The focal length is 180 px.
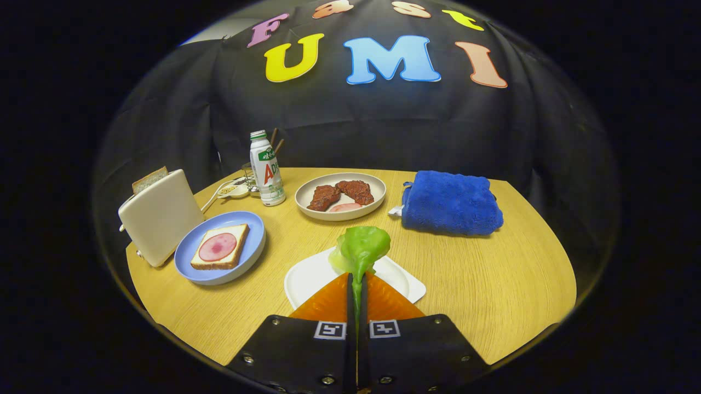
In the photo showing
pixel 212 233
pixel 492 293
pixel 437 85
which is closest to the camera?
pixel 492 293

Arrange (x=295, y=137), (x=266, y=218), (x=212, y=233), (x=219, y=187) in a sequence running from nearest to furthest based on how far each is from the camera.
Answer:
(x=212, y=233) → (x=266, y=218) → (x=219, y=187) → (x=295, y=137)

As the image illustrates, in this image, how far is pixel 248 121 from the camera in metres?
0.665

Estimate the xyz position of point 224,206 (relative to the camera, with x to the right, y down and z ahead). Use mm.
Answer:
(-391, 7, 433)

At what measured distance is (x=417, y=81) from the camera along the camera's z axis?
458mm

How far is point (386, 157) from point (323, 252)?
510mm

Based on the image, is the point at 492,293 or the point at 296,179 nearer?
the point at 492,293

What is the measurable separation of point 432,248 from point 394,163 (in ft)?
1.531

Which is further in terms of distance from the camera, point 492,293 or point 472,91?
point 472,91

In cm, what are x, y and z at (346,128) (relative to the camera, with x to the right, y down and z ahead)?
(-3.5, -32.2, 61.4)

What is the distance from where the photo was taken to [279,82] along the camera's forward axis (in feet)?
1.805

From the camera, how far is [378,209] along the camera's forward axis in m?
0.368

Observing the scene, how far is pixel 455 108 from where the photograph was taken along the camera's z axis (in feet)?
1.536

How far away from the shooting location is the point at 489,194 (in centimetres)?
26.0

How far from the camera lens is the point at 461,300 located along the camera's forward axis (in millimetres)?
157

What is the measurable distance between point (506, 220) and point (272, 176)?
1.768 feet

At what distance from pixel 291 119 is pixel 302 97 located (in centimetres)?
11.5

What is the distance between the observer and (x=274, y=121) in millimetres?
647

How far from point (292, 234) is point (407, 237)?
201 mm

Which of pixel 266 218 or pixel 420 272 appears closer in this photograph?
pixel 420 272

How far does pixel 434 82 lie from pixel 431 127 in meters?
0.207

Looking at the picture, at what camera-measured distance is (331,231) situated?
31.0cm

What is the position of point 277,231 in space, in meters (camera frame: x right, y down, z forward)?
(-0.149, 0.060, 0.318)
